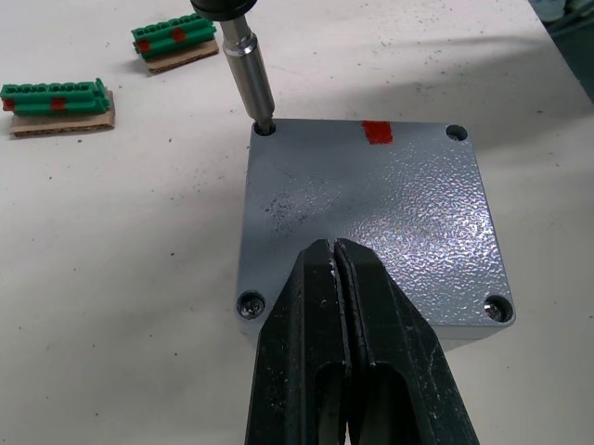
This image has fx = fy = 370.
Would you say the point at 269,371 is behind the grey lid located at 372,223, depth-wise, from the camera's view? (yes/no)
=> No.
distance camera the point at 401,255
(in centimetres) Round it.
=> The point at 401,255 sits about 10 centimetres away.
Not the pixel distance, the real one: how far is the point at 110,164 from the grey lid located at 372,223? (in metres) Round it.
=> Just about 0.14 metres.
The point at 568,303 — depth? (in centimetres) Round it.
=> Roughly 15 centimetres from the viewpoint.
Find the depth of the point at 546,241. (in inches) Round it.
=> It's about 7 inches away.
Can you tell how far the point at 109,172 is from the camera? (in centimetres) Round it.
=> Close to 18 centimetres.
